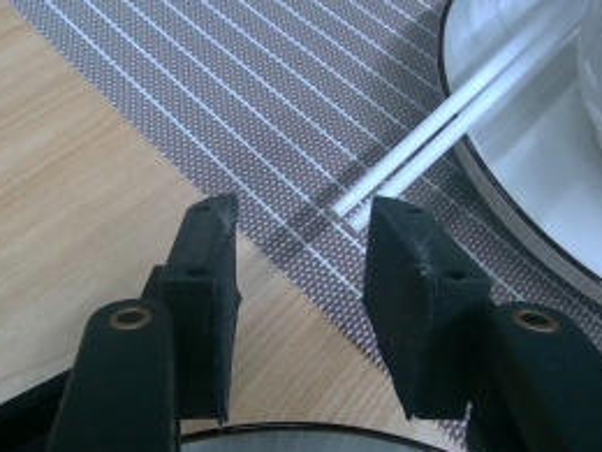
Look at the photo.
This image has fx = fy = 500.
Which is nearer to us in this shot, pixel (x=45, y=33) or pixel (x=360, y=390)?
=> Pixel (x=360, y=390) is nearer.
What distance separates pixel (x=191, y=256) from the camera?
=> Maybe 8.1 cm.
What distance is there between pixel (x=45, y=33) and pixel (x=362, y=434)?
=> Just about 18.8 cm.
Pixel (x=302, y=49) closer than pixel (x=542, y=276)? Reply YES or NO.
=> NO
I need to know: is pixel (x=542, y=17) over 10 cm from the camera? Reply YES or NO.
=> YES
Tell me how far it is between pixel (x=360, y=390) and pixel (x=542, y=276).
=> About 7.3 cm.
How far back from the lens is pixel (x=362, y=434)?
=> 10.1 cm, roughly.
